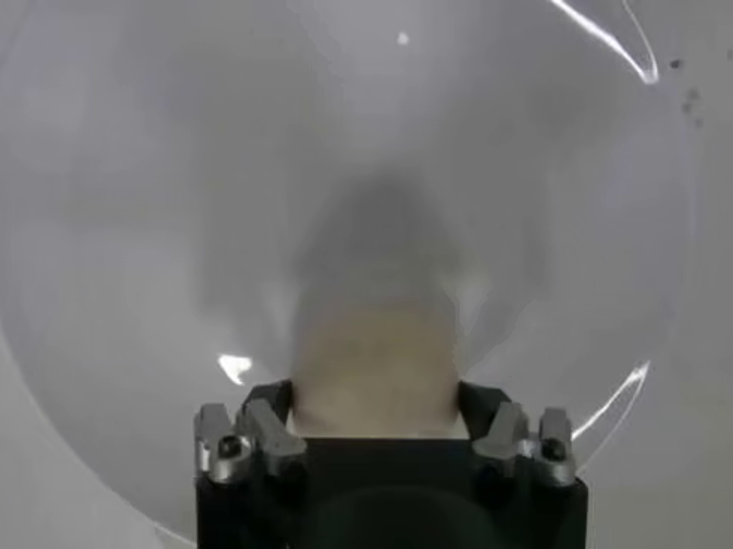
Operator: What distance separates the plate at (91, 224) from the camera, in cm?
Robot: 22.6 cm.
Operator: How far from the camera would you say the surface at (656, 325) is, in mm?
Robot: 254 mm.
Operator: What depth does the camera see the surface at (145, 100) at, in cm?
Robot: 22.4 cm.
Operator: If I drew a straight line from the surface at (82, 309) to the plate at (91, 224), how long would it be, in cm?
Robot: 4.1 cm.
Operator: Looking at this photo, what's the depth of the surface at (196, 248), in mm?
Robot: 233 mm.
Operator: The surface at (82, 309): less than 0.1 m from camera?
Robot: No.
